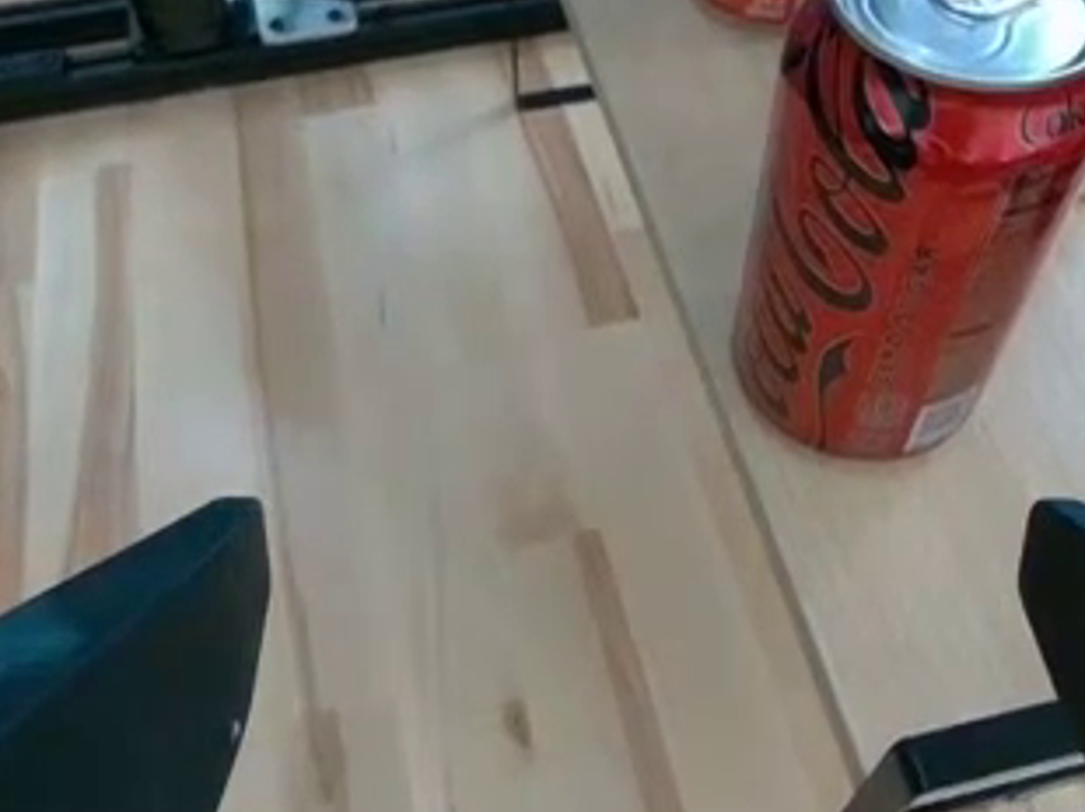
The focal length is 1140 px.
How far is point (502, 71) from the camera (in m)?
0.60
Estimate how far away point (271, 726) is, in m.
0.40
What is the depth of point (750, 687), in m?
0.41
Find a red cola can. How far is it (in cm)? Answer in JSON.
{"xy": [950, 78], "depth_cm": 19.6}
